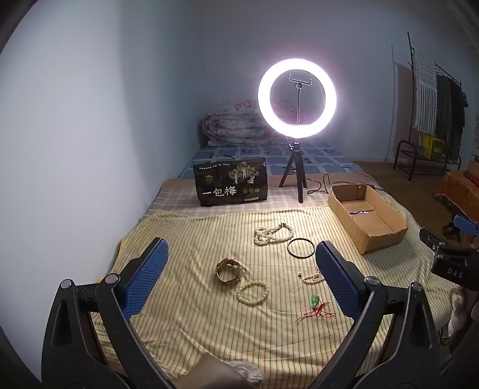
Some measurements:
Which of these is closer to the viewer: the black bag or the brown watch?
brown watch
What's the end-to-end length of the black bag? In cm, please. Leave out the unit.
23.8
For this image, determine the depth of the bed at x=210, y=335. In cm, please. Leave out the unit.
24.8
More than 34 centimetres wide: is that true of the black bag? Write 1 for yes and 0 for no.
0
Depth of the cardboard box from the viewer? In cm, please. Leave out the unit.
47.6
